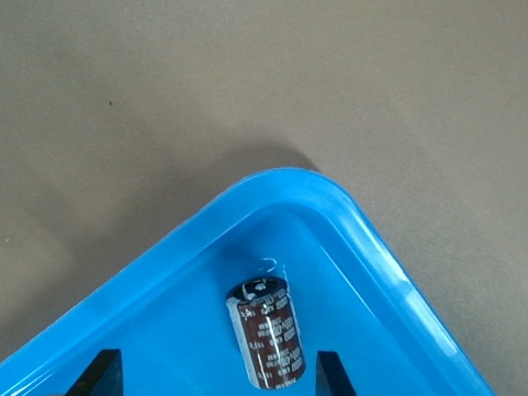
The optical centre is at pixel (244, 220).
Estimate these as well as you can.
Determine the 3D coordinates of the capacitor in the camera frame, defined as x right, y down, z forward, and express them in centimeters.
(0.6, 3.7, 18.9)

